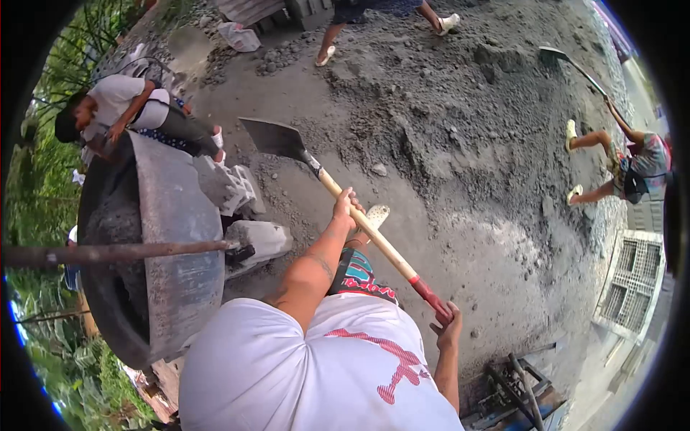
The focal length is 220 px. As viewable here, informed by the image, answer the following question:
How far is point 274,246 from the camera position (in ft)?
4.121

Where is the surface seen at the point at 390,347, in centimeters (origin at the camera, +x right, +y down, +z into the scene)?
(7.4, 19.1, 29.9)

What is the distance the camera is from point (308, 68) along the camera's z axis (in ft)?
5.421

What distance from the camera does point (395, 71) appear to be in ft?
4.706

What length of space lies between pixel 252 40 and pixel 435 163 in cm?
249.6

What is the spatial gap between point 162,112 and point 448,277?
2.125m

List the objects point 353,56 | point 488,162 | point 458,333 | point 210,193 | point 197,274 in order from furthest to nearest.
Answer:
point 353,56 > point 488,162 > point 210,193 > point 197,274 > point 458,333

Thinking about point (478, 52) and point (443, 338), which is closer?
point (443, 338)

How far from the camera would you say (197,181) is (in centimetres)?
94.0

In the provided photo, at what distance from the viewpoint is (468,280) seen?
54.59 inches

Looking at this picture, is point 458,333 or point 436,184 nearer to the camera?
point 458,333

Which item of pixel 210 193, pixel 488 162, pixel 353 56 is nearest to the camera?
pixel 210 193

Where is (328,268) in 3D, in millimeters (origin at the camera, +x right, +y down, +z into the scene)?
(-30, 101, 489)

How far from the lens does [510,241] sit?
1386mm

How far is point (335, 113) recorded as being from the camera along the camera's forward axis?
1567 millimetres

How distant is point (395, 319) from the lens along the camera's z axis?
400 millimetres

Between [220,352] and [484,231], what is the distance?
171.7cm

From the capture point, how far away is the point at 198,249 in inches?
27.89

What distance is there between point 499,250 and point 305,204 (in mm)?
1508

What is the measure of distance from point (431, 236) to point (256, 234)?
43.67 inches

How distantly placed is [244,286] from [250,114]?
59.79 inches

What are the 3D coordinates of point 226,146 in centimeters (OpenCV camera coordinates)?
(-106.5, -70.8, 175.7)

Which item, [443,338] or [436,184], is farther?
[436,184]
